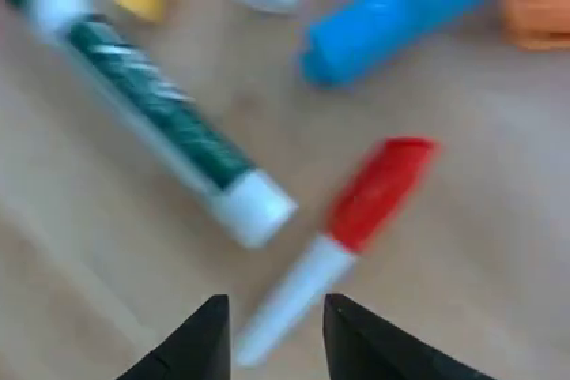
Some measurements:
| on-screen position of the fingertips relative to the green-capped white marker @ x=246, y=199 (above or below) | below |
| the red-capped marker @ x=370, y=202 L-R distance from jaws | 1.0 in right |
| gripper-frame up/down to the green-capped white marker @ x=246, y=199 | 1.0 in up |
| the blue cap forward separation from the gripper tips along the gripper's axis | 1.1 in |
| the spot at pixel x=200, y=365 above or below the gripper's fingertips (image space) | below |
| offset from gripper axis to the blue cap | 0.7 in right, then 2.6 in up |
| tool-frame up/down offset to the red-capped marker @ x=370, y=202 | 0.9 in up |
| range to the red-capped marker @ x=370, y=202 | 5.0 in |
